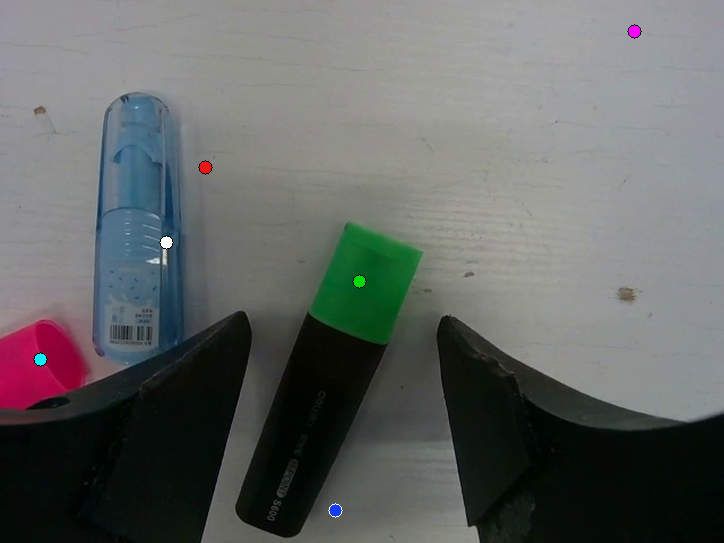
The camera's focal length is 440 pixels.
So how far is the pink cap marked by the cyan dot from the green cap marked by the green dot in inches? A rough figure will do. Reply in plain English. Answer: Straight-line distance, the pink cap marked by the cyan dot to the green cap marked by the green dot: 4 in.
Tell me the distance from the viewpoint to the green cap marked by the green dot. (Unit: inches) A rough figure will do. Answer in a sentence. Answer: The green cap marked by the green dot is at a depth of 5 in.
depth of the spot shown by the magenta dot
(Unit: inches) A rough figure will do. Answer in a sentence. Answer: The distance from the camera to the spot shown by the magenta dot comes out to 6 in.
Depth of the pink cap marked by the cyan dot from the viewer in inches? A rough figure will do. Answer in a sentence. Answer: Looking through the camera, the pink cap marked by the cyan dot is about 5 in away.
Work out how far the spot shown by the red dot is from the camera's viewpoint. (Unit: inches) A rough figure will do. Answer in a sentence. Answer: The camera depth at the spot shown by the red dot is 6 in.
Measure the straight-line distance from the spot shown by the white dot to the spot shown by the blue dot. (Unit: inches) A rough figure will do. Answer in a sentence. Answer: The real-world distance between the spot shown by the white dot and the spot shown by the blue dot is approximately 4 in.
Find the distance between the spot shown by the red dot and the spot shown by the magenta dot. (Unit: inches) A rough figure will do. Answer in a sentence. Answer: The straight-line distance between the spot shown by the red dot and the spot shown by the magenta dot is 6 in.
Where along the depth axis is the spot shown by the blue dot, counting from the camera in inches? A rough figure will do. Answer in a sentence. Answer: Relative to the camera, the spot shown by the blue dot sits at a depth of 6 in.
